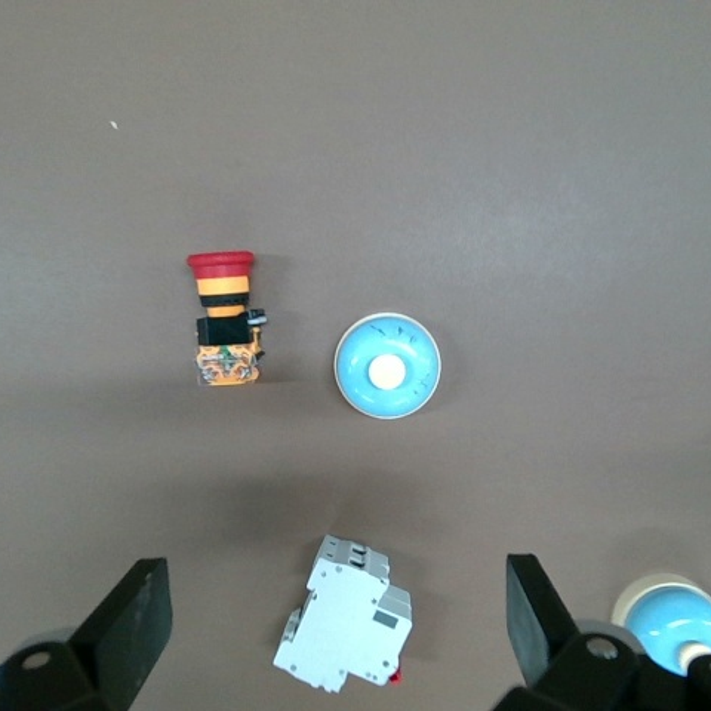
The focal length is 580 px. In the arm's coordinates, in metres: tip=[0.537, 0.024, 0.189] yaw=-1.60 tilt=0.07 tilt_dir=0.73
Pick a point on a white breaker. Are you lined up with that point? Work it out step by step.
White breaker: at (350, 628)
Going straight down, the gripper lands at: (369, 432)
Error right in the image ≈ -0.012 m
Error up in the image ≈ -0.109 m
Image right, in the arm's axes = (cos(yaw), sin(yaw)) = (cos(-1.60), sin(-1.60)) = (-0.029, -1.000)
Image up, in the arm's axes = (-sin(yaw), cos(yaw)) = (1.000, -0.029)
Move = error right × image right + error up × image up = -0.012 × (-0.029, -1.000) + (-0.109) × (1.000, -0.029) = (-0.109, 0.015) m
Goal = tip + move = (0.537, 0.024) + (-0.109, 0.015) = (0.428, 0.039) m
Distance to move = √((-0.109)² + 0.015²) = 0.110 m
Lined up (within 0.02 m)? 0.110 ≥ 0.02, so no
